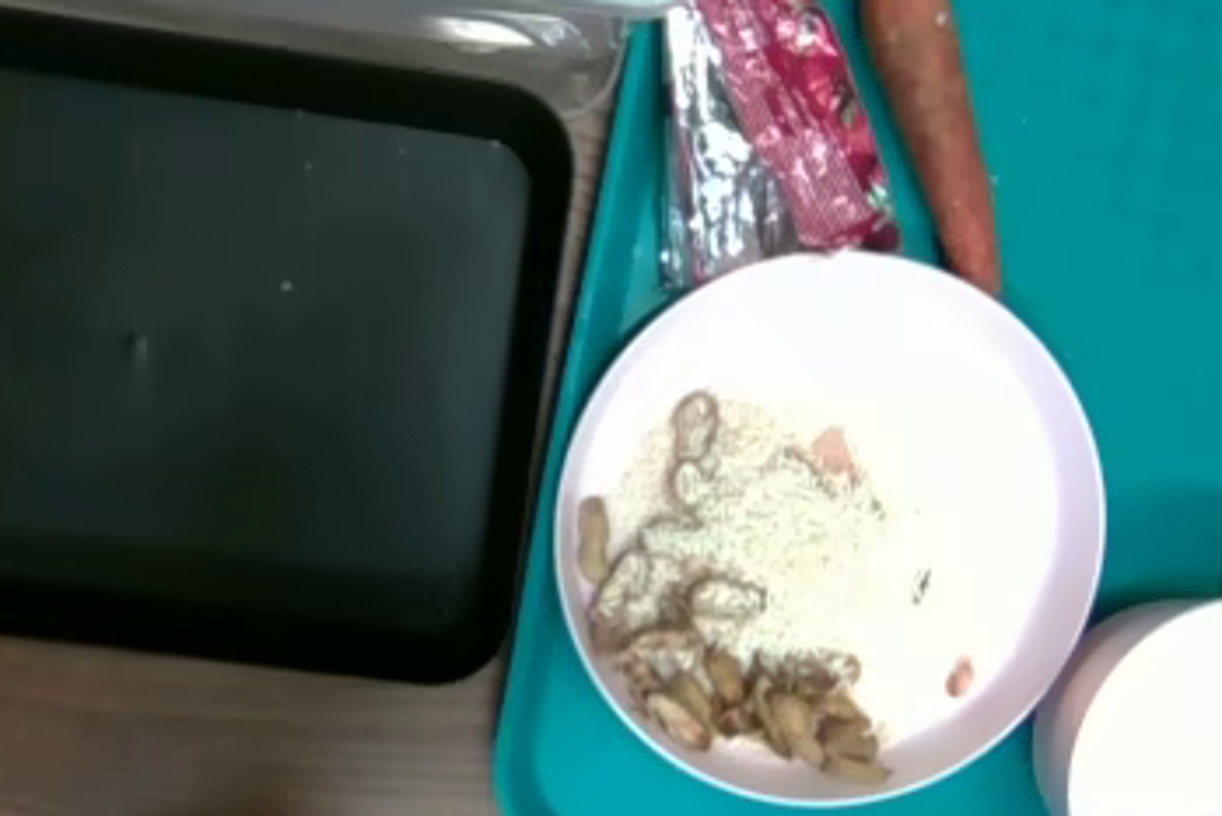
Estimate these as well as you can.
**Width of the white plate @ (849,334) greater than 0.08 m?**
yes

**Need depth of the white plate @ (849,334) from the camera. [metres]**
0.382 m

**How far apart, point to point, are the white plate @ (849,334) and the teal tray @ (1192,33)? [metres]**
0.161 m

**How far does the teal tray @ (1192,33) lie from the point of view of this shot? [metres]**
0.389 m

